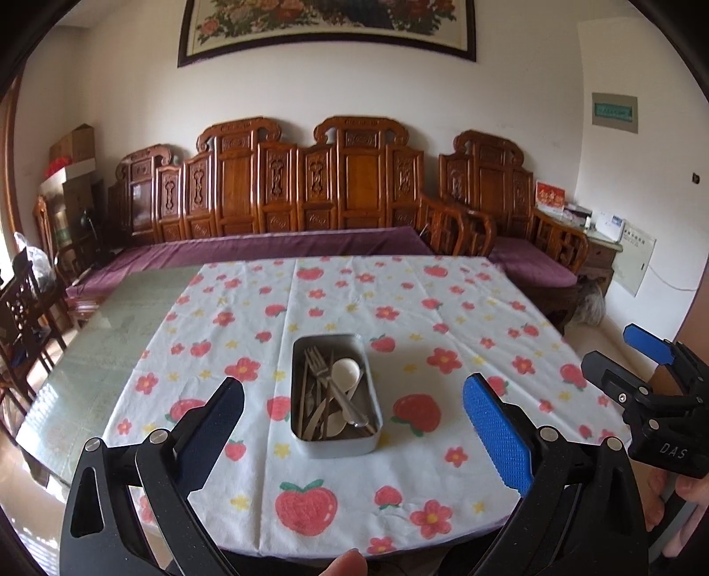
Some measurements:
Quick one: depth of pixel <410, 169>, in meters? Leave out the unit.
1.38
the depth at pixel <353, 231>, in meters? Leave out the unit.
1.42
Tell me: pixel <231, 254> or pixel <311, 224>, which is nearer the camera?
pixel <231, 254>
